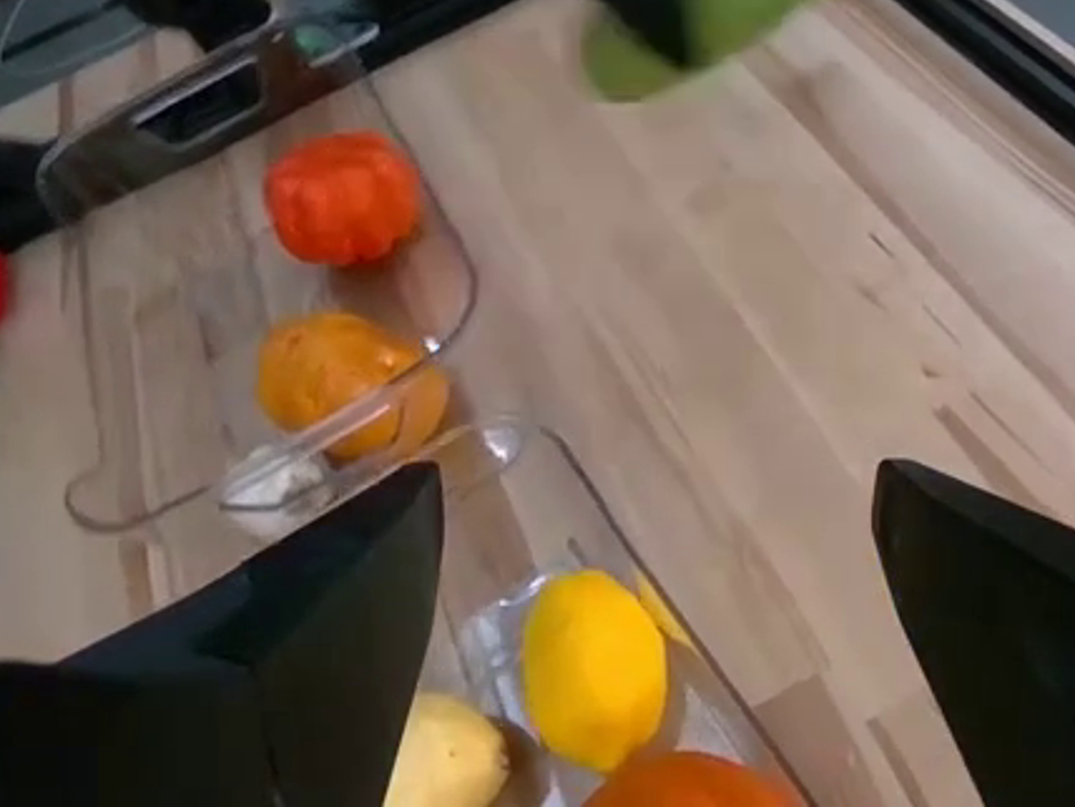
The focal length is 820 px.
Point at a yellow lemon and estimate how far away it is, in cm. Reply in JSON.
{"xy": [594, 642], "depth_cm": 28.0}
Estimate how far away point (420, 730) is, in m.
0.273
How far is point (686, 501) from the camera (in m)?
0.349
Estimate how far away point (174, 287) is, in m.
0.499
